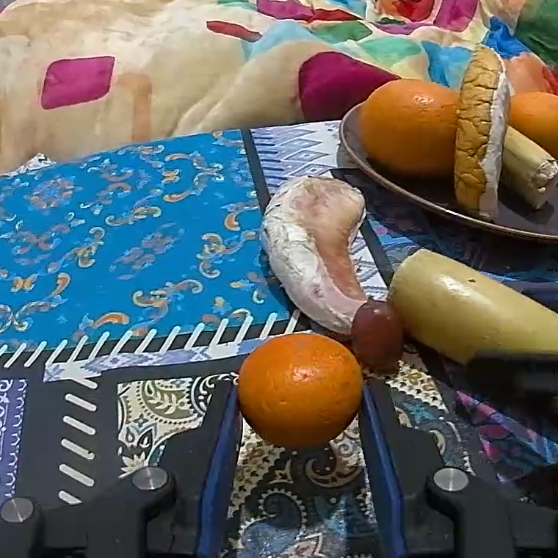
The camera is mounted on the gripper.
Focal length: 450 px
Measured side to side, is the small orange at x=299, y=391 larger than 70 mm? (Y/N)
N
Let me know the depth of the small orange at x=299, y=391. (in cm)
10.6 cm
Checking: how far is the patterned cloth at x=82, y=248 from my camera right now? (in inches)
8.5 in
